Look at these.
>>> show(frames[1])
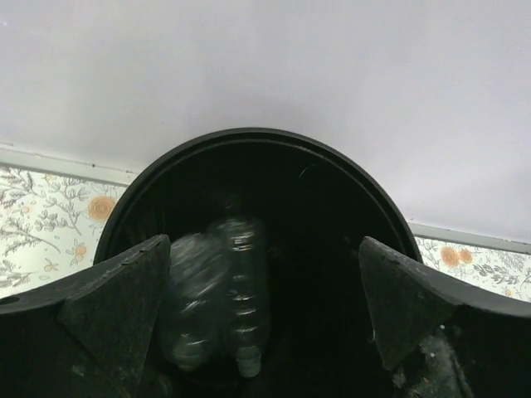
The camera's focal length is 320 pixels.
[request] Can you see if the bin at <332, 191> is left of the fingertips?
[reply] Nope
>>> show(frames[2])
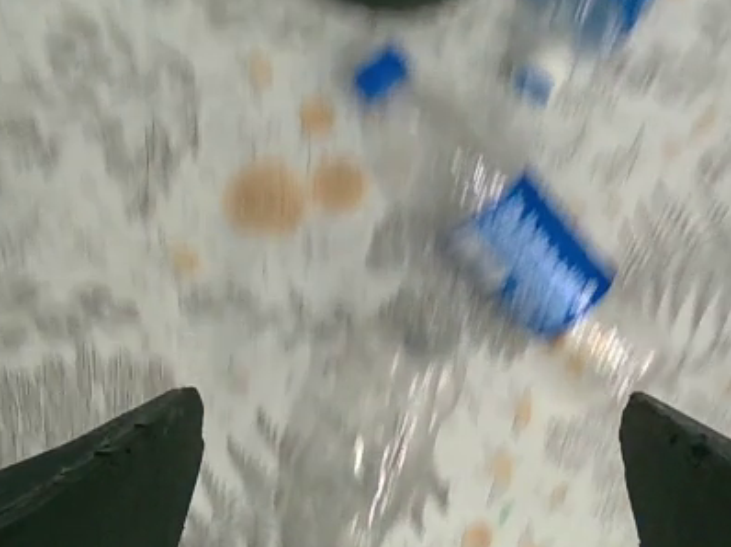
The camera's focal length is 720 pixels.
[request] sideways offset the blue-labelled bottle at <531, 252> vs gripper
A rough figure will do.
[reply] Right by 2 inches
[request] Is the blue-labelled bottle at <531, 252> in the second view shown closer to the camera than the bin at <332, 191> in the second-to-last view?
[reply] Nope
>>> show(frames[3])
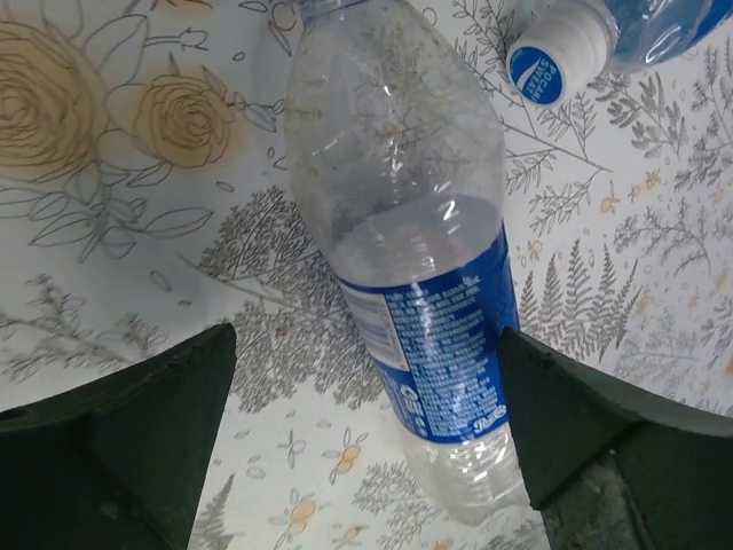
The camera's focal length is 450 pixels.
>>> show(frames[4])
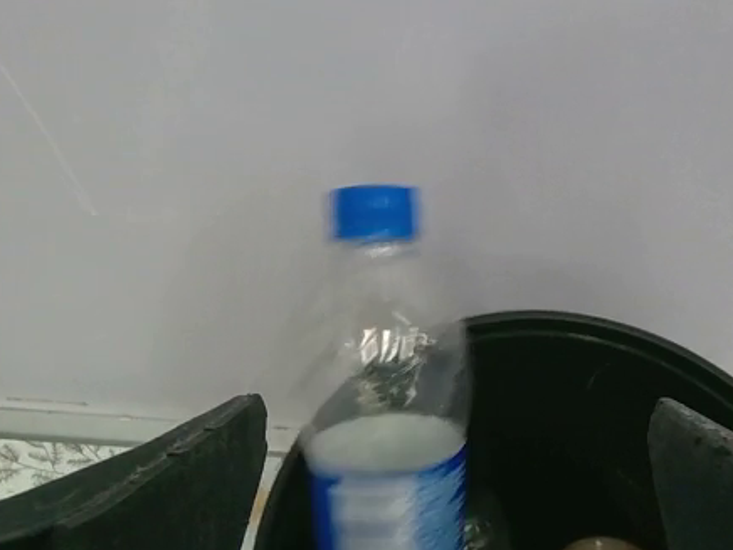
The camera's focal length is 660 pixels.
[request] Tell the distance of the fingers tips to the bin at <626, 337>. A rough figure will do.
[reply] 7 inches
